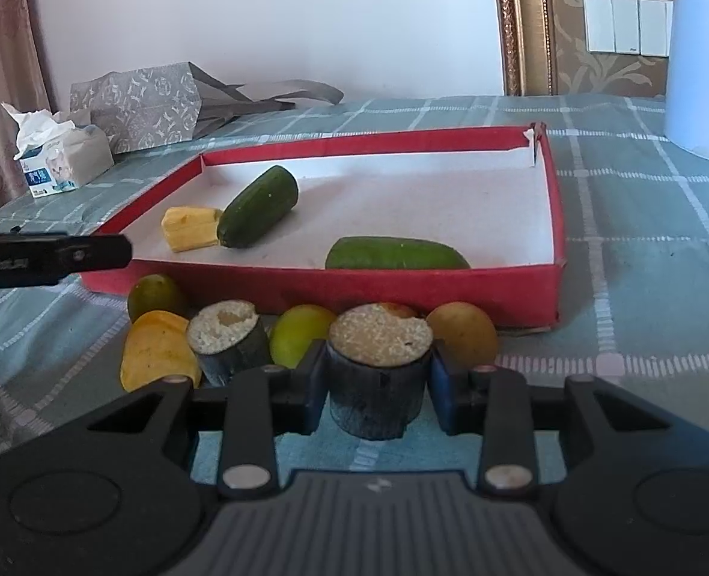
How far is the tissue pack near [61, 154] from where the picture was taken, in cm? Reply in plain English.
The z-distance from the camera to the tissue pack near [61, 154] is 52.1 cm.
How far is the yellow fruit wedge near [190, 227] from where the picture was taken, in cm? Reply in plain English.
The z-distance from the camera to the yellow fruit wedge near [190, 227] is 30.5 cm.
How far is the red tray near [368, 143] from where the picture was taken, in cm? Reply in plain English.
The z-distance from the camera to the red tray near [368, 143] is 36.6 cm.
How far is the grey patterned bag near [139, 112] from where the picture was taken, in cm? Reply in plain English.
The z-distance from the camera to the grey patterned bag near [139, 112] is 59.7 cm.
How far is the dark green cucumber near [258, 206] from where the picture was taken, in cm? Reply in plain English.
The z-distance from the camera to the dark green cucumber near [258, 206] is 30.3 cm.
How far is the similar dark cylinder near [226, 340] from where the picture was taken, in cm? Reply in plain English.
The z-distance from the camera to the similar dark cylinder near [226, 340] is 17.9 cm.
